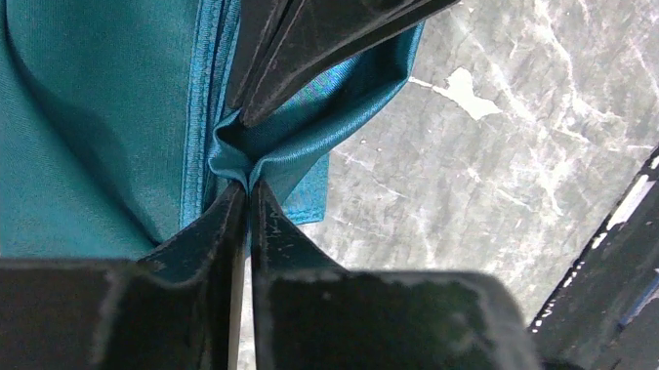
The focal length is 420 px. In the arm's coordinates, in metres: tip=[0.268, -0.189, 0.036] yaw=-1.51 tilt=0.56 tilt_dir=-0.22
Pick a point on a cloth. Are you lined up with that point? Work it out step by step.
Cloth: pixel (123, 143)
Going straight down, the gripper lands at: (241, 156)
Gap right in the image ≈ -0.044 m
Gap up in the image ≈ 0.012 m
Image right, in the arm's axes = (cos(yaw), sin(yaw)) = (cos(-1.51), sin(-1.51)) = (0.061, -0.998)
Image up, in the arm's axes = (-sin(yaw), cos(yaw)) = (0.998, 0.061)
Move = gap right · image right + gap up · image up = -0.044 · (0.061, -0.998) + 0.012 · (0.998, 0.061) = (0.009, 0.045) m
Goal = tip + move = (0.268, -0.189) + (0.009, 0.045) = (0.277, -0.144) m
Length of the move = √(0.009² + 0.045²) = 0.046 m
Lined up (within 0.02 m)? 0.046 ≥ 0.02, so no
